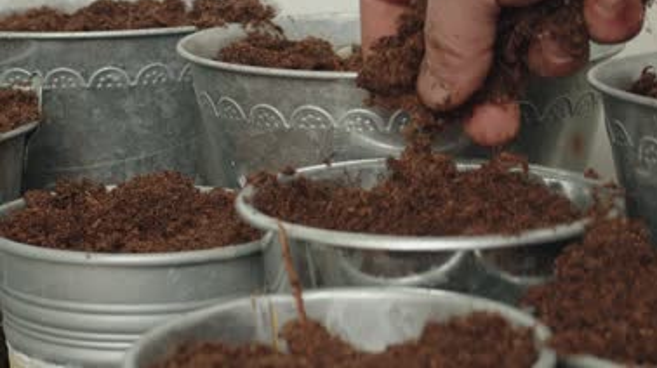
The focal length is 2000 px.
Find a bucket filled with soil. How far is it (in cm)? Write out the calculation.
Location: (336, 105)
Edges: (197, 91), (593, 122)
Size in the image = sqrt((593 - 197)^2 + (122 - 91)^2) = 397 px
True size: about 12.2 cm
Distance = focal length * true size / size in the image = 2000 * 12.2 / 397 = 61.5 cm
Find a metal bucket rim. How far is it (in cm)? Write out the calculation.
Location: (313, 75)
Edges: (178, 51), (623, 47)
Size in the image = sqrt((623 - 178)^2 + (51 - 47)^2) = 445 px
True size: about 14.3 cm
Distance = focal length * true size / size in the image = 2000 * 14.3 / 445 = 64.3 cm
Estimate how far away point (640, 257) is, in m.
0.50
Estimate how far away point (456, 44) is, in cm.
55.1
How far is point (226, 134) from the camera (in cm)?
62.8
